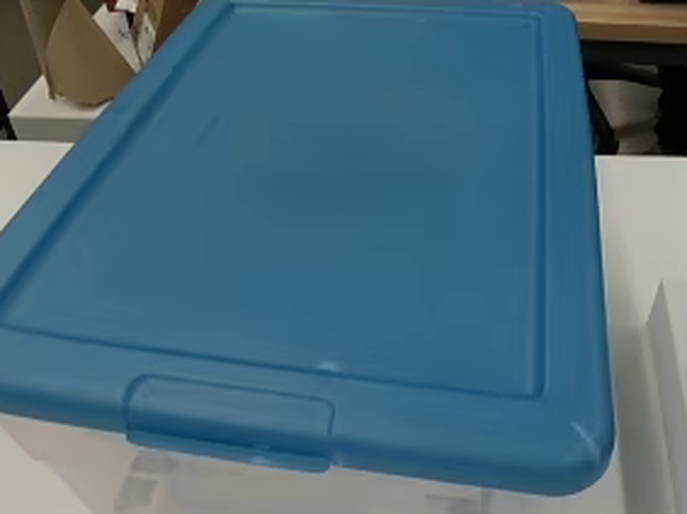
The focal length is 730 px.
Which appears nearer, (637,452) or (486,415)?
(486,415)

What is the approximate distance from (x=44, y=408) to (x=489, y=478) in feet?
0.584

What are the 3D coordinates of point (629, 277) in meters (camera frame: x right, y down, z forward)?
(0.247, 0.018, 0.638)

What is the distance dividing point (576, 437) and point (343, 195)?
0.638 feet

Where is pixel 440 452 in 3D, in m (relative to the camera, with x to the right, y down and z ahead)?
(0.036, 0.073, 0.275)

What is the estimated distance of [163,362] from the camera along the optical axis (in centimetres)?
30.9

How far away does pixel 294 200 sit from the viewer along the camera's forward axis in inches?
16.26

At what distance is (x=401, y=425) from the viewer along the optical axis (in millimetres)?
282

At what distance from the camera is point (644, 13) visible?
1125 mm

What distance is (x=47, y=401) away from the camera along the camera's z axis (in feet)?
0.989

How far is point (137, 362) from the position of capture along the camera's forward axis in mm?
308

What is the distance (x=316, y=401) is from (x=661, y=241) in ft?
1.589

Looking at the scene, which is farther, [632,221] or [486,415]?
[632,221]

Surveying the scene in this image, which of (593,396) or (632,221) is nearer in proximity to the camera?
(593,396)

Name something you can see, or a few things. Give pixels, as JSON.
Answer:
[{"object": "lid", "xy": [311, 185]}]

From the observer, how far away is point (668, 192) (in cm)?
71.6

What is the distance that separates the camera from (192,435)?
11.55 inches

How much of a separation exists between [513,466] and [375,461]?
51 millimetres
